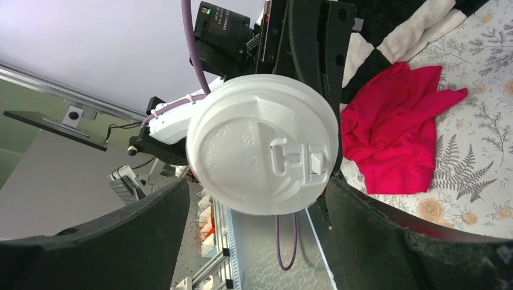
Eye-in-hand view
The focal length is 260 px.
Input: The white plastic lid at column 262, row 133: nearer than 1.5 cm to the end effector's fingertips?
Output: No
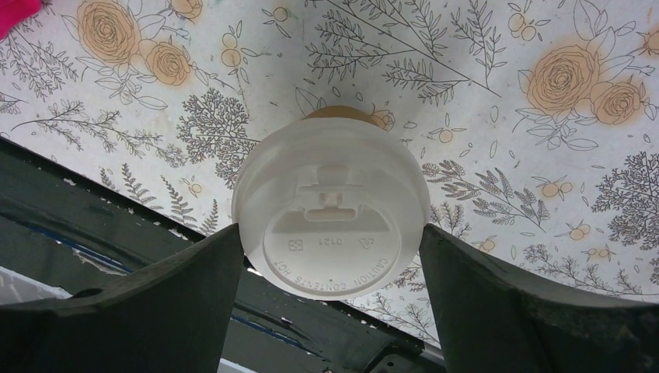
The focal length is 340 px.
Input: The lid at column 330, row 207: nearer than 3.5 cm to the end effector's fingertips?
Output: Yes
